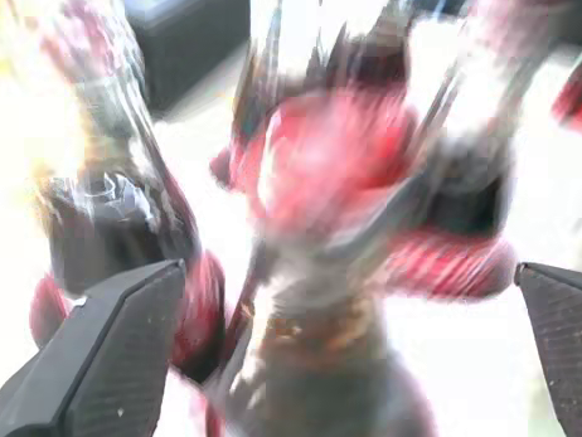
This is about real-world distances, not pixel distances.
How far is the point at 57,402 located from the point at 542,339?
83mm

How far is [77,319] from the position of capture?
0.071m

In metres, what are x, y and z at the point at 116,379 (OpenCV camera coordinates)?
(-0.024, 0.022, 0.068)

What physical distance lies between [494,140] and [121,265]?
11.5 cm

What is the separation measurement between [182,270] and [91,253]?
0.126ft

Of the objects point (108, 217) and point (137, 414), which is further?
point (108, 217)

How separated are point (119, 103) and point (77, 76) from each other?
10 millimetres

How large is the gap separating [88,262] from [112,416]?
6.9cm

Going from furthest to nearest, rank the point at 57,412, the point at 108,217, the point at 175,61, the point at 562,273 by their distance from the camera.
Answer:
the point at 175,61 > the point at 108,217 > the point at 562,273 > the point at 57,412

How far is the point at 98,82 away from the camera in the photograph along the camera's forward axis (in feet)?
0.362

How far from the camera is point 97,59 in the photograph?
0.108 meters

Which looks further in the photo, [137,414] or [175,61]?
[175,61]

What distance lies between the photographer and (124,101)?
0.381 ft

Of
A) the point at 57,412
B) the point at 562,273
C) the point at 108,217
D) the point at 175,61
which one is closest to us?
the point at 57,412

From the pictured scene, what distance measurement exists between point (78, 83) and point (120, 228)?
0.118 ft

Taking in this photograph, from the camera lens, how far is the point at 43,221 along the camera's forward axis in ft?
0.416

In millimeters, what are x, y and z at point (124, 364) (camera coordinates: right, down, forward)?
(-24, 21, 71)

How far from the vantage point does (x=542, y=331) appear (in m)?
0.092

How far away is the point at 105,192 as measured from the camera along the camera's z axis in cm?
12.1

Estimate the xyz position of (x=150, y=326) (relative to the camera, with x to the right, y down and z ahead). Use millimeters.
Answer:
(-24, 18, 83)

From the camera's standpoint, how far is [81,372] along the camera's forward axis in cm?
6.2

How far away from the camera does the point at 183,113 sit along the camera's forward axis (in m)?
0.455
